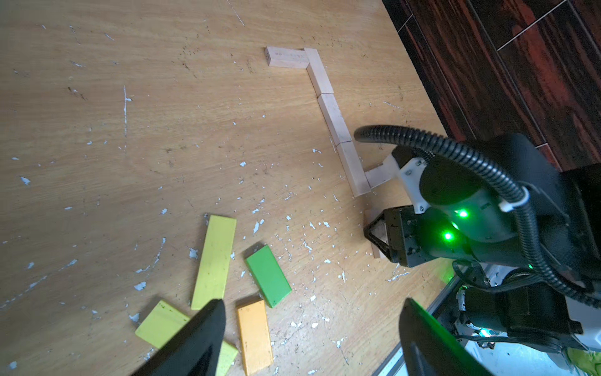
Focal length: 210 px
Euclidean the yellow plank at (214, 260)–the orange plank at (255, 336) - 0.086 metres
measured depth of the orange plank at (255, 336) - 0.222 metres
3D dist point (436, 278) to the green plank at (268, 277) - 0.333 metres
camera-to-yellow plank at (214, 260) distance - 0.224 metres
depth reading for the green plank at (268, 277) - 0.242 metres
